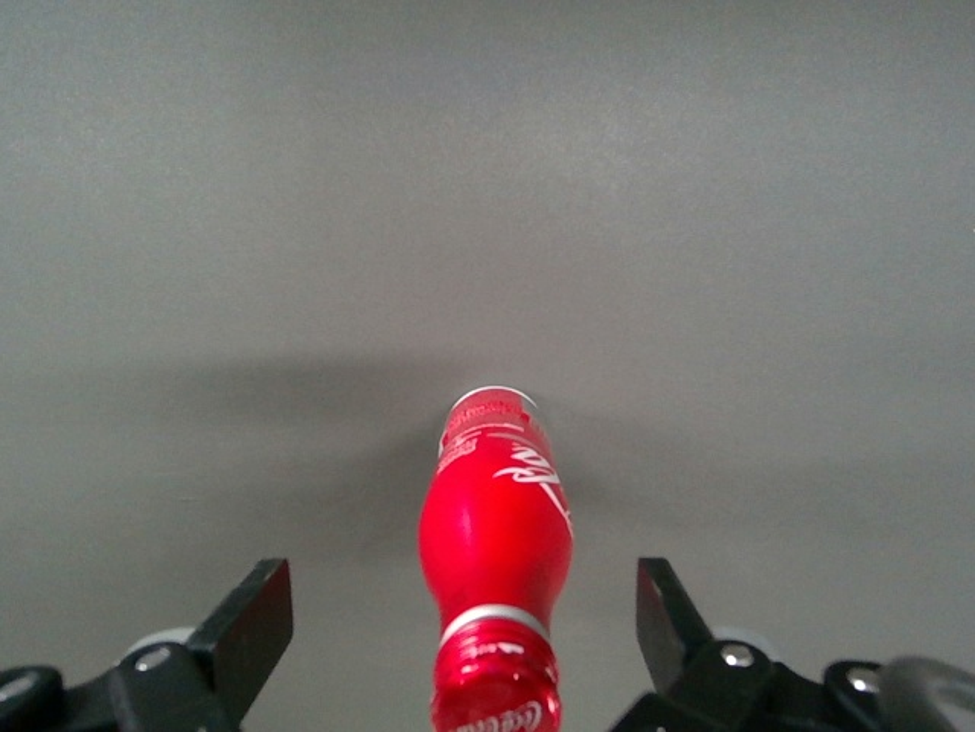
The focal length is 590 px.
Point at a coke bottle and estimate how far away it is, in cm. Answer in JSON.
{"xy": [494, 551], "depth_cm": 14.7}
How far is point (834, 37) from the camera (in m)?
0.26
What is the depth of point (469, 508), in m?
0.16
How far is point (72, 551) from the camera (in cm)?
29.8
